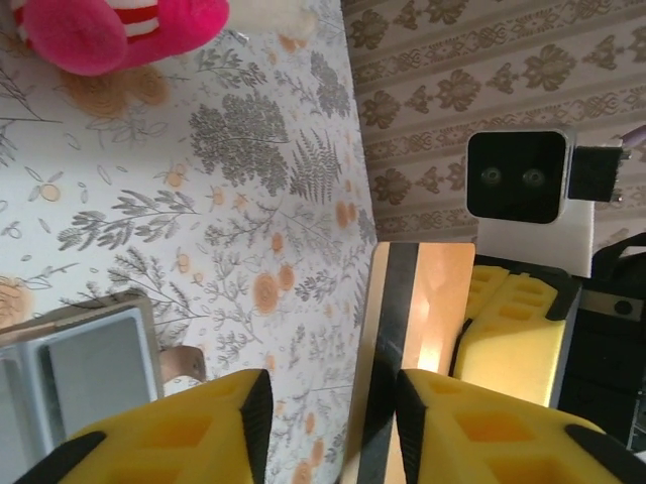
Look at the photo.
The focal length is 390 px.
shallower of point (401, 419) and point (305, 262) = Point (401, 419).
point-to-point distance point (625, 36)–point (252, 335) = 635 mm.
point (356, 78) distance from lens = 724 mm.
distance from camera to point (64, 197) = 217 mm.
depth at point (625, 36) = 541 mm.
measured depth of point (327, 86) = 558 mm.
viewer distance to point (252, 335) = 356 mm.
